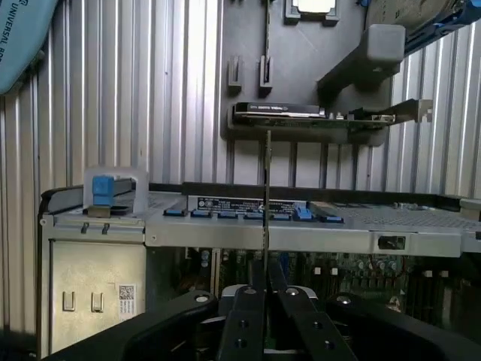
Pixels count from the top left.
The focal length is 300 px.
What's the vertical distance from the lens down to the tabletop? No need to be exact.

around 371 millimeters

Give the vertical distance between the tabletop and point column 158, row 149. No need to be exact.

around 0 millimeters

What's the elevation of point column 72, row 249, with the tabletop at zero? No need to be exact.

around 165 millimeters

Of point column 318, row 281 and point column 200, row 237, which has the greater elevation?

point column 200, row 237

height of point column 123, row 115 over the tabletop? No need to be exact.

around 0 millimeters

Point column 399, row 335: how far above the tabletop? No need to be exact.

around 292 millimeters

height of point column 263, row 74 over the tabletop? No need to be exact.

around 25 millimeters

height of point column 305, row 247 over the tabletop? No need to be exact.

around 170 millimeters

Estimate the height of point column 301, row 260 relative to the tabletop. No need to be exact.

around 19 millimeters

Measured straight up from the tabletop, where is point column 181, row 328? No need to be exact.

around 280 millimeters

